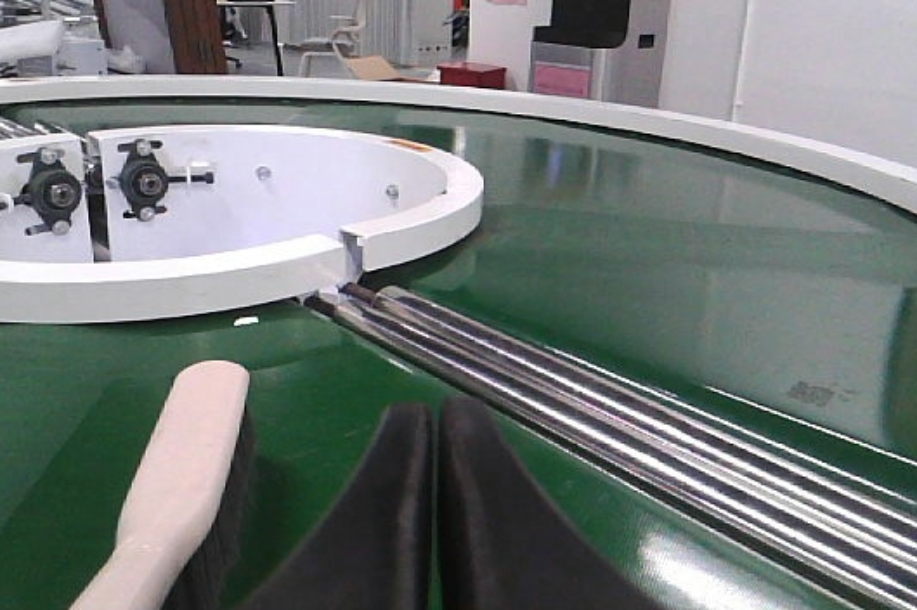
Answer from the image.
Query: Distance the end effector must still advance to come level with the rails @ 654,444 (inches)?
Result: 12 inches or so.
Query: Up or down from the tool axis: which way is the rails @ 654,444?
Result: For pointing at the rails @ 654,444, the required vertical shift in the tool frame is down.
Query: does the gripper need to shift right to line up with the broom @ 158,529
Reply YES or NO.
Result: NO
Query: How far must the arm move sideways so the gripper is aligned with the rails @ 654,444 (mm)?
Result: Approximately 131 millimetres to the right.
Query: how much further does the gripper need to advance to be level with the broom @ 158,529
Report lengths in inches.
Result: 6 inches from the fingertips.
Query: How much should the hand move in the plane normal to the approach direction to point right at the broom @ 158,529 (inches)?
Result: It's 4 inches to the left and 5 inches down in the gripper's frame.
